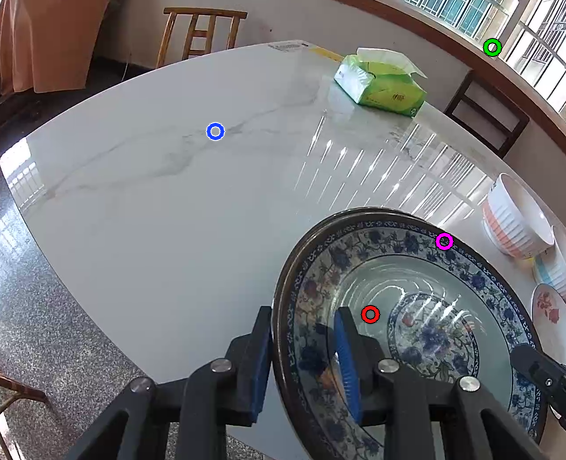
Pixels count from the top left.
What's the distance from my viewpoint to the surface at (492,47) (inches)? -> 28.3
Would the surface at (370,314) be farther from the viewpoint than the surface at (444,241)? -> no
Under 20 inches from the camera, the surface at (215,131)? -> yes
